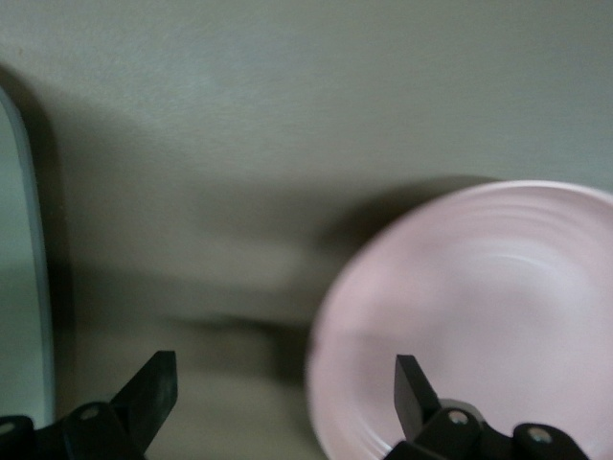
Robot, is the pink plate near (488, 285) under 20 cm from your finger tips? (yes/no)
Yes.
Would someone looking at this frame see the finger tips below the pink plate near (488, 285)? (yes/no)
Yes.
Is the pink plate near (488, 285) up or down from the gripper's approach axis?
Up.
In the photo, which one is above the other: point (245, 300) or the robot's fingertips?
Point (245, 300).
